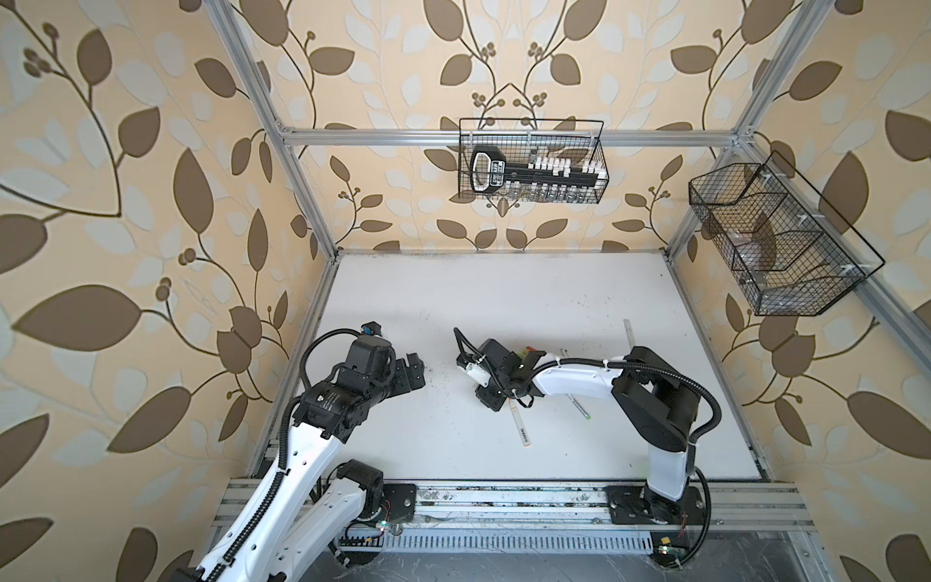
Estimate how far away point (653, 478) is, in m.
0.624
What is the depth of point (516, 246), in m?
1.265
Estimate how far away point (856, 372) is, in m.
0.649
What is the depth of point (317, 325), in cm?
108.7
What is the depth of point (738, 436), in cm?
84.1
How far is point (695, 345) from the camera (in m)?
1.002
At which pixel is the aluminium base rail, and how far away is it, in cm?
(434, 504), 76.2 cm
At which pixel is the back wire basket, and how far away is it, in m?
(560, 161), 0.831 m
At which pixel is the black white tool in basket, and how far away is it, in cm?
(489, 172), 86.5 cm
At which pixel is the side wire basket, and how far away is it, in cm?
(790, 251), 74.3 cm
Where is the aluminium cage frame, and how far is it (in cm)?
(807, 217), 70.9 cm
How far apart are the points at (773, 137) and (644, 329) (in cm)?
55.8
